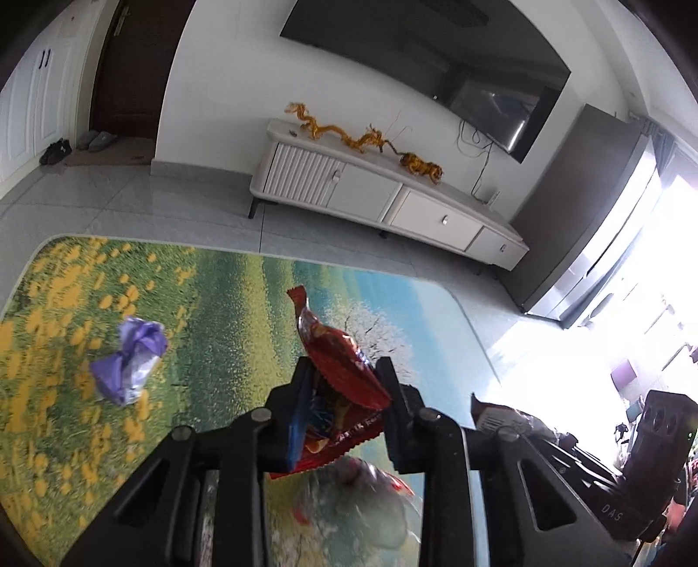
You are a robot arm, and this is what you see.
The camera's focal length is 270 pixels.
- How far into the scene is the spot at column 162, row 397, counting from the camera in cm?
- Around 14.9cm
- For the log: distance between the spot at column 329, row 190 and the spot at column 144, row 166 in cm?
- Around 114.5cm
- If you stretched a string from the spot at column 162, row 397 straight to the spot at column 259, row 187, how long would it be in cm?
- Around 105.2cm
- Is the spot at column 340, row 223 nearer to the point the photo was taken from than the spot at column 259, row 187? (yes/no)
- No
